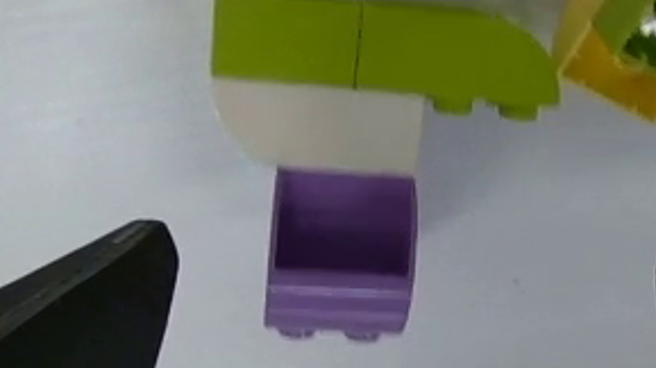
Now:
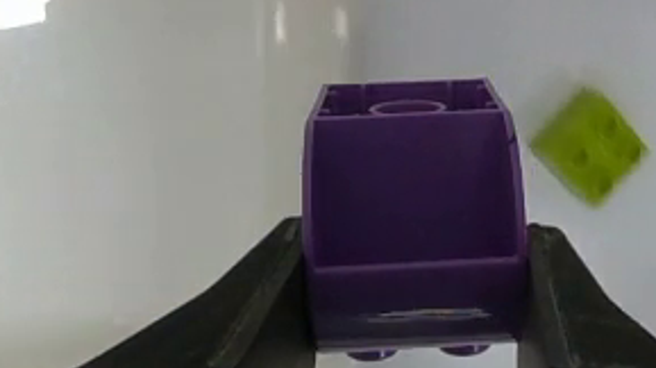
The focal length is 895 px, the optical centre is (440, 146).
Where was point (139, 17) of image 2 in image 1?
out of view
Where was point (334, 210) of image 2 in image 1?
moved
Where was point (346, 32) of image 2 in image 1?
out of view
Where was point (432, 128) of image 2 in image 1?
out of view
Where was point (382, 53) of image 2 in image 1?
out of view
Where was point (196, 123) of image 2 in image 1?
out of view
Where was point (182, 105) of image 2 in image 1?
out of view
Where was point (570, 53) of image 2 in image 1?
out of view
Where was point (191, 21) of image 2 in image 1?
out of view
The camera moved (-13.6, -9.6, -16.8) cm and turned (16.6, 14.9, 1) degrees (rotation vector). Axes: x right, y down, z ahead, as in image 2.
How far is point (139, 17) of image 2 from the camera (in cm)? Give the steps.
Match in image 1: out of view, so can't triangulate
Estimated depth ≈ 28.3 cm
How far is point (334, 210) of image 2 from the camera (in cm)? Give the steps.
Match in image 1: it moved, so can't triangulate
Estimated depth ≈ 13.8 cm
